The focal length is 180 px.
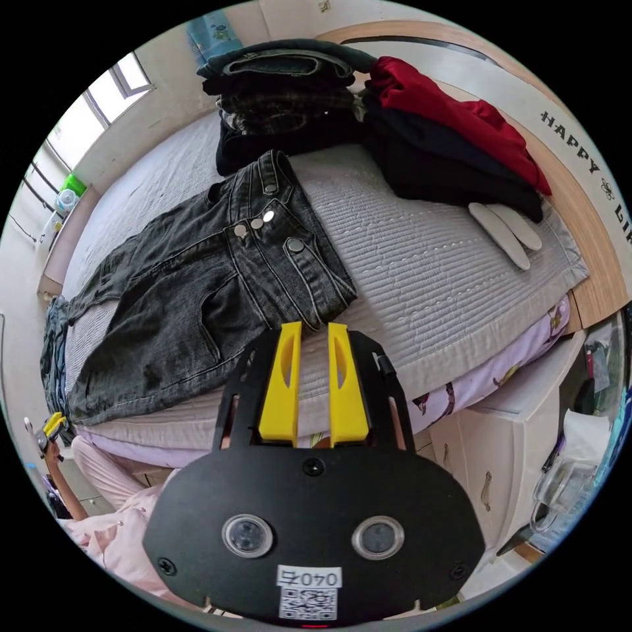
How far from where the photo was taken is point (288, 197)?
0.25m

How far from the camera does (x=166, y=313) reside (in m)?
0.22

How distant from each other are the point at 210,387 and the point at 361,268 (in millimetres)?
240

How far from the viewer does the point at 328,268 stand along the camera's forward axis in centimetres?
20.9

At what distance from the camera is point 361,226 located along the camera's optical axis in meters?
0.23

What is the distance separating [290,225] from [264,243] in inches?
1.72

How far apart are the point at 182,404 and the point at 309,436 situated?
0.19 metres

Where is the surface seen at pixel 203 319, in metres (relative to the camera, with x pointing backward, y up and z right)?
(-0.207, 0.004, -0.147)

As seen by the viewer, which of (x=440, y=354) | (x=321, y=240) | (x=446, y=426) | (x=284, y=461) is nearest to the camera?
(x=284, y=461)

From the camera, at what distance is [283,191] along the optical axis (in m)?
0.25

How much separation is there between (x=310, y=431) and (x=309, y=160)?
0.47 m

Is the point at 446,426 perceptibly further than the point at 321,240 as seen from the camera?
Yes

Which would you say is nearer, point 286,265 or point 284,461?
point 284,461

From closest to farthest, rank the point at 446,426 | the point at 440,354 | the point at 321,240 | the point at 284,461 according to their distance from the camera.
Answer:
the point at 284,461 → the point at 440,354 → the point at 321,240 → the point at 446,426

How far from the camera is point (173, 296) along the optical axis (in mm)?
224

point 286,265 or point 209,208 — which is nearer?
point 286,265

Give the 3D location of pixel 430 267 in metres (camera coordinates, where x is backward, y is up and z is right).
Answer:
(-0.209, 0.072, 0.145)

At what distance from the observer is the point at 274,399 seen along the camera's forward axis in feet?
0.23

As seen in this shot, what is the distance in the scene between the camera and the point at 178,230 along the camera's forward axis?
0.906 ft

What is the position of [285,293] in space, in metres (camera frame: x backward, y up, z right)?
(-0.202, 0.033, -0.038)

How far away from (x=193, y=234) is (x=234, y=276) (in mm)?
153

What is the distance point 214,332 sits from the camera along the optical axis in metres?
0.20

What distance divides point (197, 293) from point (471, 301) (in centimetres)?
36.8
